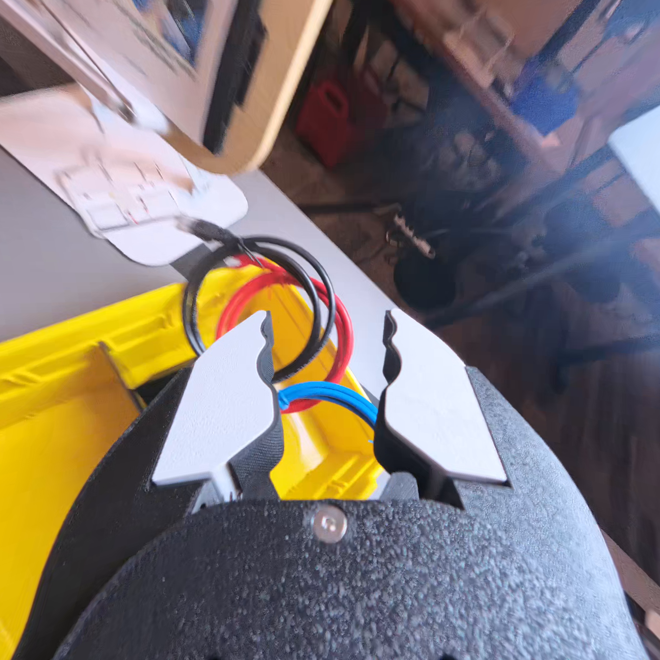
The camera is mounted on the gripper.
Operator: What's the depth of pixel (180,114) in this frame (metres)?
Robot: 0.176 metres
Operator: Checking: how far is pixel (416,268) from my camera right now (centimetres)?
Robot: 152.1 centimetres
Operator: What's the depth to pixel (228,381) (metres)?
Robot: 0.086 metres
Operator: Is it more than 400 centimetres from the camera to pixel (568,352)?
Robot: No
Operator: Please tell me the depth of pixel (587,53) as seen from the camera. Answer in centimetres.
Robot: 157.1 centimetres
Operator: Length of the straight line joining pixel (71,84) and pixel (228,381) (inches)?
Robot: 18.8 inches
